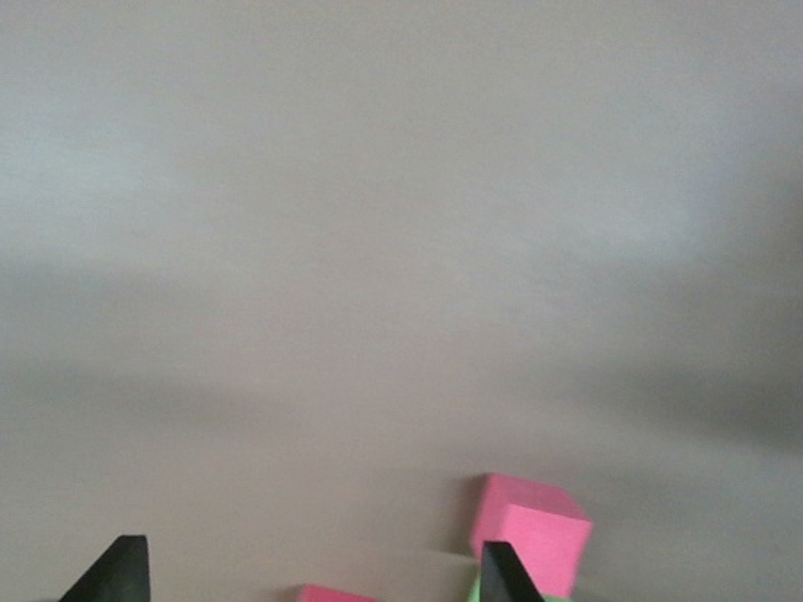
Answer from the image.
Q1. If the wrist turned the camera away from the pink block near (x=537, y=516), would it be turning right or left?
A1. Left

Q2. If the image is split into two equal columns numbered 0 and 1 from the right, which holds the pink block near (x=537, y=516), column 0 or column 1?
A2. Column 0

